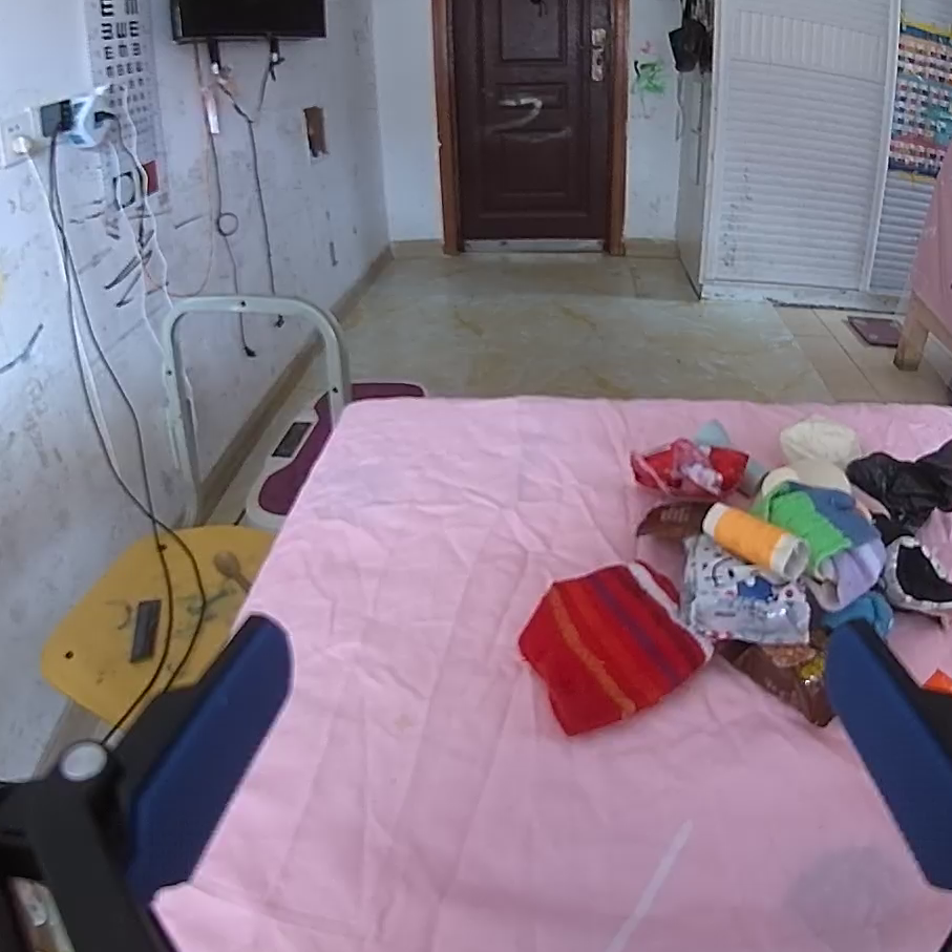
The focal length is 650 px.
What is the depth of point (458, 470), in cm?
38.5
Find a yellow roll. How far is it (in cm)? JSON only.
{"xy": [769, 548], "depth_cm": 24.8}
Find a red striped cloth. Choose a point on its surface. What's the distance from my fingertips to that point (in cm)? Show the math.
Where the fingertips would meet: at (553, 619), depth ≈ 13.1 cm
Red striped cloth: at (607, 642), depth ≈ 25.9 cm
Forward = object depth - fingertip depth = 25.9 - 13.1 = 12.8 cm
Right of the fingertips ≈ 2.2 cm
Down from the fingertips ≈ 4.4 cm
Total distance = √(forward² + right² + down²) = √(12.8² + 2.2² + 4.4²) = 13.7 cm
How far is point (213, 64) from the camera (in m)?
1.255
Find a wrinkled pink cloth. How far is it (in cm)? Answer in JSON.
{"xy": [438, 884], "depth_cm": 18.3}
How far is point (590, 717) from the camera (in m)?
0.235
